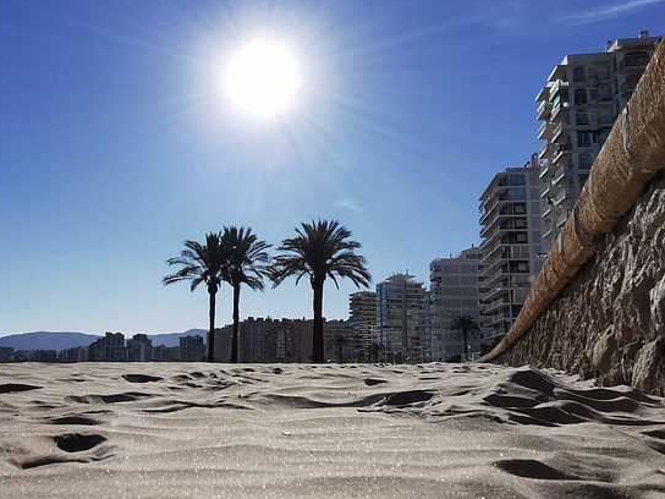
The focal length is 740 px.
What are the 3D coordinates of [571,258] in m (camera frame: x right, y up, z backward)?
(1.49, -0.06, -5.21)

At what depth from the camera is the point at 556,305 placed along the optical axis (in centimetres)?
590

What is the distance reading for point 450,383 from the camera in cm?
448

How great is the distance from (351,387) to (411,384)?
0.36 m

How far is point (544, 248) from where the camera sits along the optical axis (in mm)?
69750

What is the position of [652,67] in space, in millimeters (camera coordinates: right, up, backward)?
(1362, 803, -3613)

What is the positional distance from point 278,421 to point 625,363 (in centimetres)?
183

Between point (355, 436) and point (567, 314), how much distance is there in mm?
3296

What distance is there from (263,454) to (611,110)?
62.1 m

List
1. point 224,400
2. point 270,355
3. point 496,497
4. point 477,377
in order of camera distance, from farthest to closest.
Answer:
point 270,355, point 477,377, point 224,400, point 496,497

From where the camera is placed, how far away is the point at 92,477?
5.75ft

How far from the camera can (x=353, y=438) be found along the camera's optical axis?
241 centimetres

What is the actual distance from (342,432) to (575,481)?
90 cm

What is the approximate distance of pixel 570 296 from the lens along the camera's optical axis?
17.9 feet

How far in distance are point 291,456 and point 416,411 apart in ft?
3.81

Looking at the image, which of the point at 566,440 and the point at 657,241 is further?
the point at 657,241

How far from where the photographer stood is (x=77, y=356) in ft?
112

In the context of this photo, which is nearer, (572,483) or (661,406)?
(572,483)

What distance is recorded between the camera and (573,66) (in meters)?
62.4

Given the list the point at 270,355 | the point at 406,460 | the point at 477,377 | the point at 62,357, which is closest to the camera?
the point at 406,460

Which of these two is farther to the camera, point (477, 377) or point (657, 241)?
point (477, 377)

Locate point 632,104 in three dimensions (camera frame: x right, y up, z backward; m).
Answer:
(1.36, 0.68, -3.84)

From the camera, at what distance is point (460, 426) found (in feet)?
8.58
